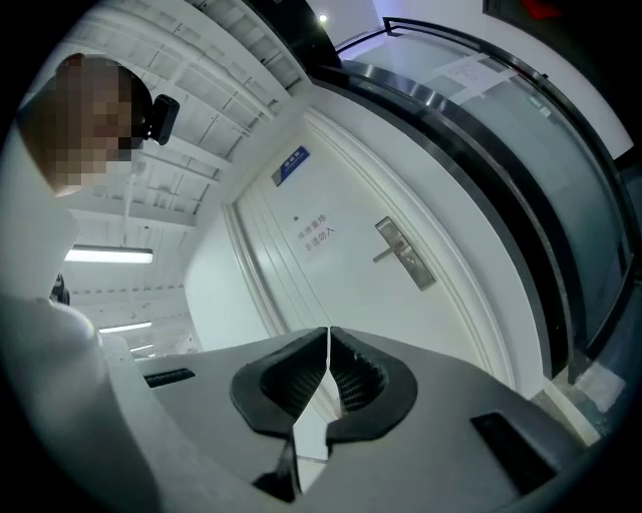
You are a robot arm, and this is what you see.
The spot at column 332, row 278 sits 70.2 cm from the camera.
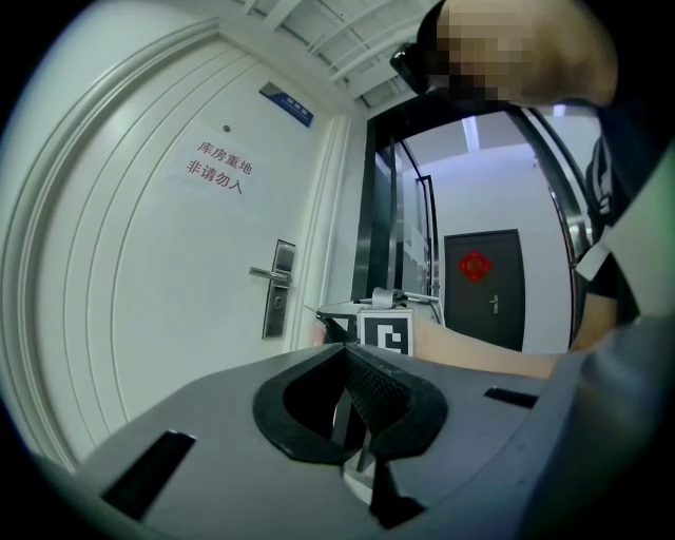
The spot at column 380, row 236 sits 85.4 cm from the camera.
